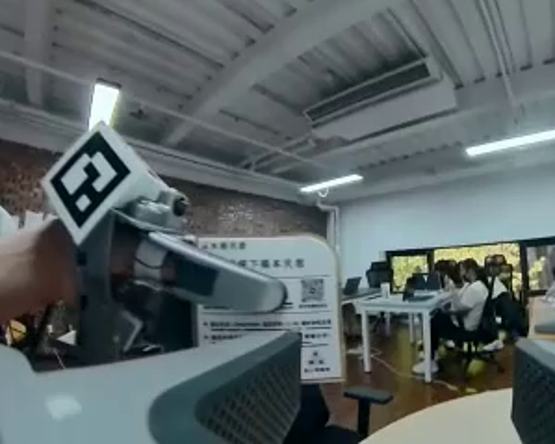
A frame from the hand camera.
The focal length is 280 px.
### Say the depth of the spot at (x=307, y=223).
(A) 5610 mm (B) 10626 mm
A

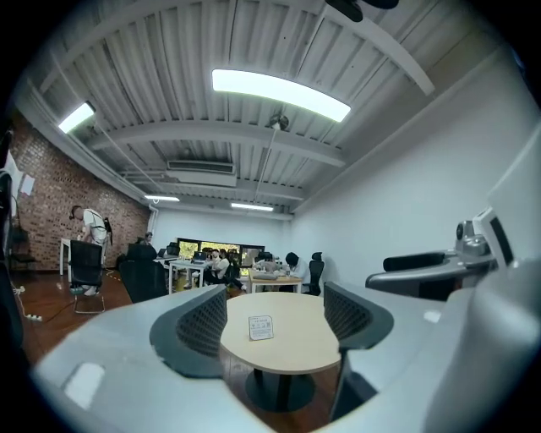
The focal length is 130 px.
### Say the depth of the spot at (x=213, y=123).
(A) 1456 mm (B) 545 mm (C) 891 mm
A

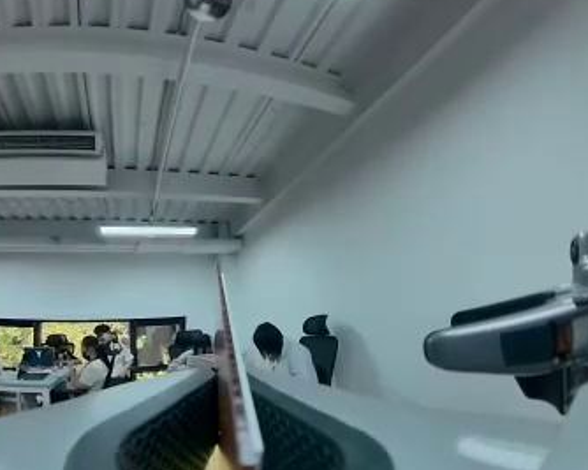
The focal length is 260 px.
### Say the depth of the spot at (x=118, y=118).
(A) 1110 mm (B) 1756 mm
B

